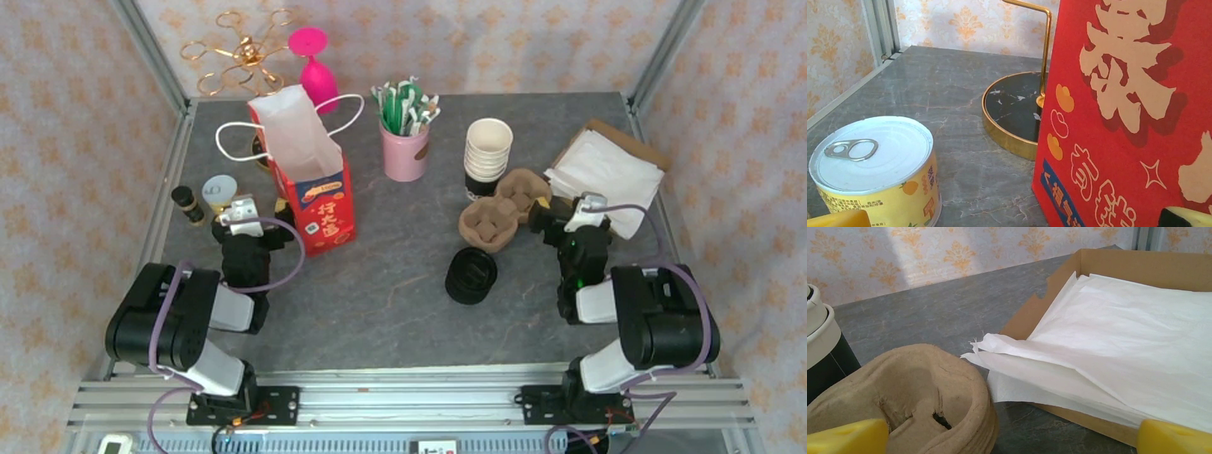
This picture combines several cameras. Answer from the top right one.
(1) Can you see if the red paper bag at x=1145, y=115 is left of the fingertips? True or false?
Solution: False
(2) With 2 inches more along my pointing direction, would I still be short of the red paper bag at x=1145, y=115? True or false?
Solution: False
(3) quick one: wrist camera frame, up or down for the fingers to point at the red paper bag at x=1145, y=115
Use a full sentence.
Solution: Judging by the wrist camera, the tool tip reaches alignment with the red paper bag at x=1145, y=115 by moving up.
